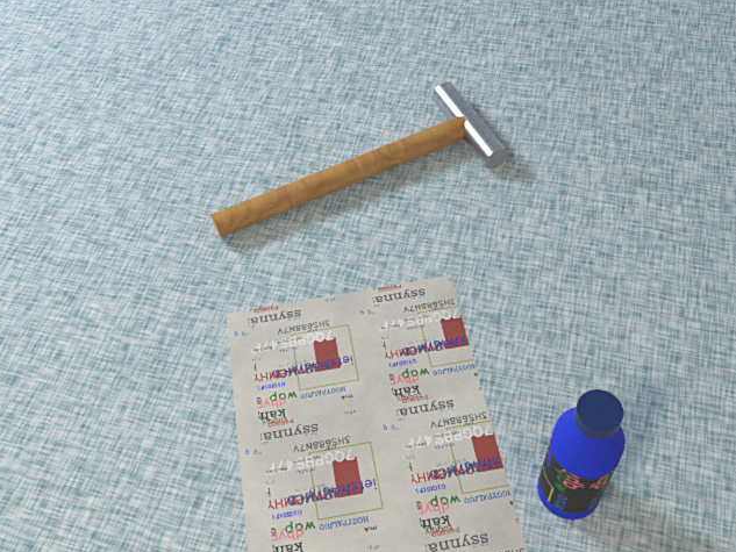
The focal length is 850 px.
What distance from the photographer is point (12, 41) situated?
1.02m

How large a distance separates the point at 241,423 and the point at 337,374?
9.2 centimetres

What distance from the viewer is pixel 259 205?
82.6cm

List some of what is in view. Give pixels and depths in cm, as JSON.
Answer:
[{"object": "bottle", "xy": [581, 456], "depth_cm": 57.6}, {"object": "hammer", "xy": [373, 163], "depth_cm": 85.2}]

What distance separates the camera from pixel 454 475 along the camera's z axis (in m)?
0.69

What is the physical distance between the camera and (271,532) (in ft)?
2.19

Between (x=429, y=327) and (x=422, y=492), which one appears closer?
(x=422, y=492)

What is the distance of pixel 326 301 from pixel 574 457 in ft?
0.95

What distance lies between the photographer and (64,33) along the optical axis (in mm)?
1027

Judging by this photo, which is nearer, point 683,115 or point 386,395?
point 386,395

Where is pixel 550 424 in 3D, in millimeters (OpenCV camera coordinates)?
(150, 123, 707)

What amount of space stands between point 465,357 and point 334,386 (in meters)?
0.12

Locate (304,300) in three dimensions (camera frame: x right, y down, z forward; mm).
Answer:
(-59, 23, 789)

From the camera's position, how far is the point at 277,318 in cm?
77.9

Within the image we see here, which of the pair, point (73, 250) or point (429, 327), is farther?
point (73, 250)

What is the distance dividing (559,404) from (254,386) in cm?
26.0

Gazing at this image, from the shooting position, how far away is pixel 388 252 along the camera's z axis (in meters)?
0.82

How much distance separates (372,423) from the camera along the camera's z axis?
2.346 ft
